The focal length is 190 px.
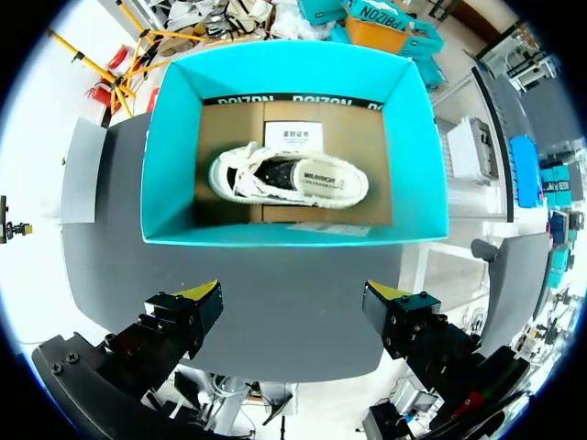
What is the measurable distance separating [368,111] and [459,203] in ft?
1.848

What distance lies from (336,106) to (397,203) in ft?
0.745

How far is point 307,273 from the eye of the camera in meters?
0.350

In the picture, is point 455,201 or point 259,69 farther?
point 455,201

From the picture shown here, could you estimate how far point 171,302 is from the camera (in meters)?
0.069

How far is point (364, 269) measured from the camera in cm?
35.2

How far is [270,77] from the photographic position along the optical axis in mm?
272

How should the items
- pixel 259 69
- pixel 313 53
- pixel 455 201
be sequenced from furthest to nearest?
pixel 455 201 → pixel 259 69 → pixel 313 53

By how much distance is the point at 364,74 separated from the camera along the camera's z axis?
0.251 m

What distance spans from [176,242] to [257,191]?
0.126 meters

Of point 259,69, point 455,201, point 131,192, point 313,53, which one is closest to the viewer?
point 313,53

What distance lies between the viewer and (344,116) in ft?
1.124

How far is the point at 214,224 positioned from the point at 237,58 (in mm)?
298

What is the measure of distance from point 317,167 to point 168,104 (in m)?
0.268

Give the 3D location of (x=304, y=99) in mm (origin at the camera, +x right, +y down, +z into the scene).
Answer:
(18, -233, 331)

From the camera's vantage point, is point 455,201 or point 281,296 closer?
point 281,296

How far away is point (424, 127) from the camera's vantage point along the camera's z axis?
0.221 meters

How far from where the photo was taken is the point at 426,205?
9.53 inches

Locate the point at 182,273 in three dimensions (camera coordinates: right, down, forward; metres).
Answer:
(-0.237, 0.117, 0.348)

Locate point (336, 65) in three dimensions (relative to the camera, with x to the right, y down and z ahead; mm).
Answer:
(67, -247, 238)

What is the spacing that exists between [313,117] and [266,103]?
0.100 meters

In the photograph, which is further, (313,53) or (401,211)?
(401,211)

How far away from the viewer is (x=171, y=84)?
0.687 ft
